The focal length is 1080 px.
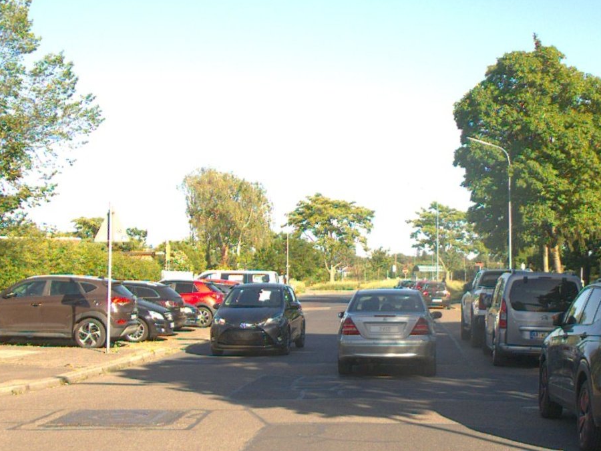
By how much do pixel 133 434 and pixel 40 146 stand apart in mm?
23451

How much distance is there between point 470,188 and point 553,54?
8.51 metres

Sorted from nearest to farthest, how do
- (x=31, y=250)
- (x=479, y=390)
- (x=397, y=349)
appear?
(x=479, y=390) → (x=397, y=349) → (x=31, y=250)

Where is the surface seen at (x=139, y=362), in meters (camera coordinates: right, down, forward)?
(-3.26, 2.65, 21.84)

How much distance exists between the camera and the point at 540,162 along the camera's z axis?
5948 cm

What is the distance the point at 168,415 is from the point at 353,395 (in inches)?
126

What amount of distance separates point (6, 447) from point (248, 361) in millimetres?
11351

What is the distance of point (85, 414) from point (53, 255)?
26507 mm

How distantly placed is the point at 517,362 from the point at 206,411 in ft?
32.3

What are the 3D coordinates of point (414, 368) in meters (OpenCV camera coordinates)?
(2.06, 2.47, 19.43)

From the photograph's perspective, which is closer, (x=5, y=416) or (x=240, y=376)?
(x=5, y=416)

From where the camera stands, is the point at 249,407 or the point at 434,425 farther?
the point at 249,407

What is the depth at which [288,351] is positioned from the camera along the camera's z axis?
23.5 metres

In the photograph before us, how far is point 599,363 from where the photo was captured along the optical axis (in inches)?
379

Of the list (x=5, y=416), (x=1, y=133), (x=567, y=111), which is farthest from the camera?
(x=567, y=111)

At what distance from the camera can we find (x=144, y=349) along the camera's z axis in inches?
1003

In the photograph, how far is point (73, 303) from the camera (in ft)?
83.0

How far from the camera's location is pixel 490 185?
6120 centimetres

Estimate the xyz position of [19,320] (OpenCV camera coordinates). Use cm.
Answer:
(-661, 213, 2538)

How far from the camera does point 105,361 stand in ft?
67.9

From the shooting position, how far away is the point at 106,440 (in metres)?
10.4

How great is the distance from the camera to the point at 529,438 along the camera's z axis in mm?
10573

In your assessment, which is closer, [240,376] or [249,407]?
[249,407]
